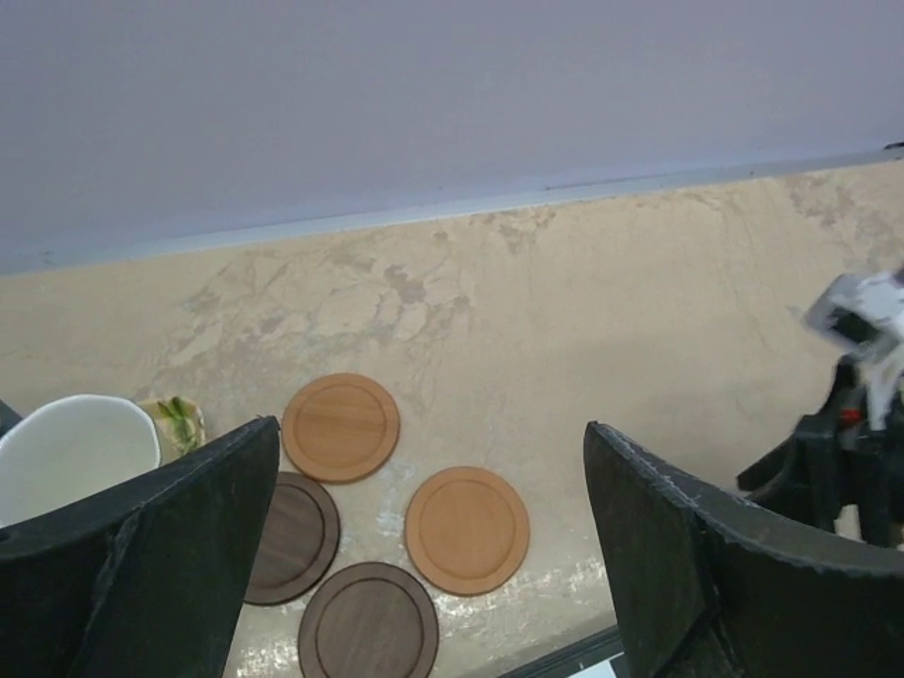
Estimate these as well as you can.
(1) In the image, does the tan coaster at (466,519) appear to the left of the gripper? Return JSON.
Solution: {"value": false}
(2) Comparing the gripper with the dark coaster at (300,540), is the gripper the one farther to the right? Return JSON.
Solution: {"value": true}
